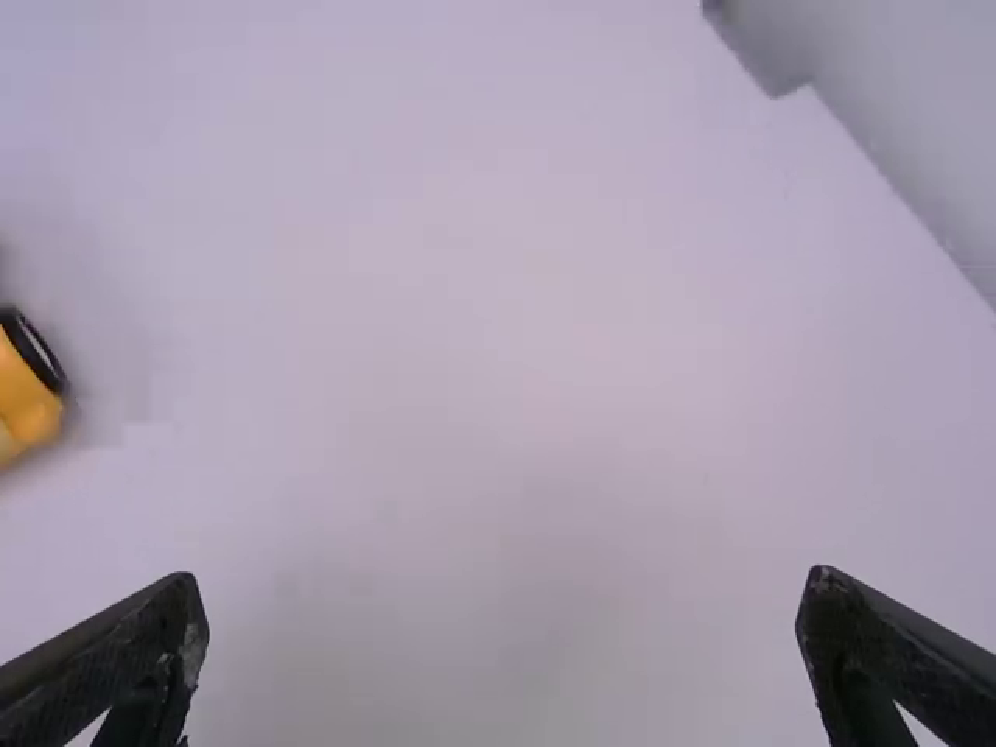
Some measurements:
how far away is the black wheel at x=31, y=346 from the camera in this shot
157mm

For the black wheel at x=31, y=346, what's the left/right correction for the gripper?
left 123mm

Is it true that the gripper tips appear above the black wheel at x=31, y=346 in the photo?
no

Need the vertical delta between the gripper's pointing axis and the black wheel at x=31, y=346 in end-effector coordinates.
up 12mm

